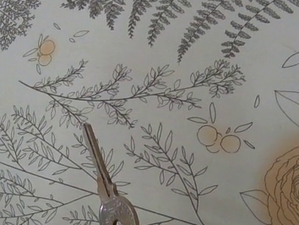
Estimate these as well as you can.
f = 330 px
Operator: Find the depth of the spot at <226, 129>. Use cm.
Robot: 14.9 centimetres
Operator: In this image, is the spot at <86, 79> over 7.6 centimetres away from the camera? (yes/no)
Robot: Yes
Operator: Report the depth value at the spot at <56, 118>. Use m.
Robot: 0.173 metres
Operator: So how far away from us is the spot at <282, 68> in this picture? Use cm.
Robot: 15.2 centimetres
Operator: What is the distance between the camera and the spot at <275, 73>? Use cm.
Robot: 15.1 centimetres
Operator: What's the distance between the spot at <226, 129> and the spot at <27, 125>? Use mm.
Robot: 104 millimetres
